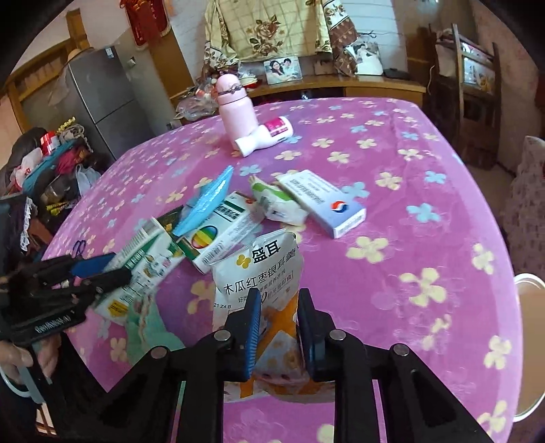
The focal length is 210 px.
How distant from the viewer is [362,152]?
1.013ft

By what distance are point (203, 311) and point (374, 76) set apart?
64.67 inches

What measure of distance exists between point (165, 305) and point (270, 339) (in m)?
0.170

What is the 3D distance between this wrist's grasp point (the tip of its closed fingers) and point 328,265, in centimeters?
8.7

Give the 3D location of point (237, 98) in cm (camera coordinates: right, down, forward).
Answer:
(-7.0, -27.1, 32.5)

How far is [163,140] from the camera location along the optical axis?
74.8cm

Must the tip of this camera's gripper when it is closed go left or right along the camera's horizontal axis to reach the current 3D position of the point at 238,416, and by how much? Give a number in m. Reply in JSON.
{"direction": "left", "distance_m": 0.031}

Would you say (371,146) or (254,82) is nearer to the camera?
(371,146)

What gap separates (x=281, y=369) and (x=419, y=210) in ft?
0.771

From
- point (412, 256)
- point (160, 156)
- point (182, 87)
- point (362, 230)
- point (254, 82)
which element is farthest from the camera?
point (182, 87)

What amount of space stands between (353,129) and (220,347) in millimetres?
453

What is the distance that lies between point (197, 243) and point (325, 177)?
196 millimetres

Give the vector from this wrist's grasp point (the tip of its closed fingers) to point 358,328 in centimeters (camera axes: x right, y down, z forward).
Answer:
(6.8, 3.5, 2.4)

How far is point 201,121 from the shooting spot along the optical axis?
0.743m

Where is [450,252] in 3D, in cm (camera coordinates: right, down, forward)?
(18.8, 1.1, 16.5)

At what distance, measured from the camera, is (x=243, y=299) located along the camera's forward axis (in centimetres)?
14.9

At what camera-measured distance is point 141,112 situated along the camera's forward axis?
4.617 feet

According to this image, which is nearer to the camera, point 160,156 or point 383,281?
point 383,281

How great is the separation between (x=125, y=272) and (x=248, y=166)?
0.276 meters

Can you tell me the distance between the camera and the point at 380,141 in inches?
12.76

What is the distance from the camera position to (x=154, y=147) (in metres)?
0.718

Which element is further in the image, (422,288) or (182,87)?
(182,87)

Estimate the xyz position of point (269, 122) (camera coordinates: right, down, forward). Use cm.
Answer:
(-0.9, -23.3, 36.1)

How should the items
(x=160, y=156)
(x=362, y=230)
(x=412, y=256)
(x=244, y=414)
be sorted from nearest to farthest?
(x=244, y=414)
(x=412, y=256)
(x=362, y=230)
(x=160, y=156)

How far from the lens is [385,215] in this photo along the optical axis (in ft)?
0.716

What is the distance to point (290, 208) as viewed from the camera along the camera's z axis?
0.702 ft

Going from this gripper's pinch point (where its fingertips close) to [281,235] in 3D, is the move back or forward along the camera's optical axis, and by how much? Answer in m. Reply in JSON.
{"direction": "forward", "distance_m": 0.031}
